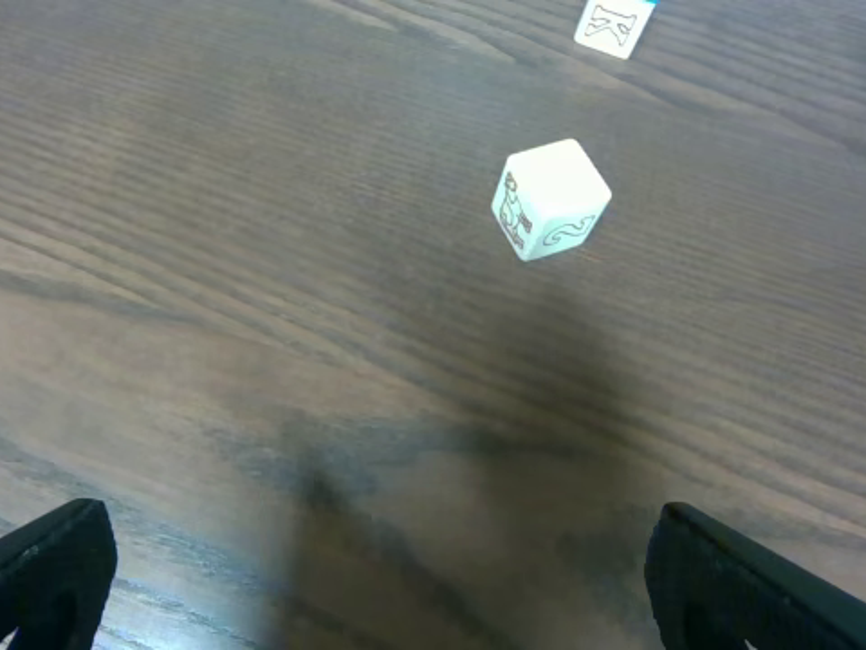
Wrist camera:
<question>To get the tool pointing straight at the white block at column 549, row 199, which way do I go and by how much? Measure in centimeters. Digits only. Positive means right and up.</question>
<answer>6.2, 2.1</answer>
<question>Along the tool's pointing axis, how far past the tip is the white block at column 549, row 199? Measure in centimeters. Digits only.</question>
<answer>13.5</answer>
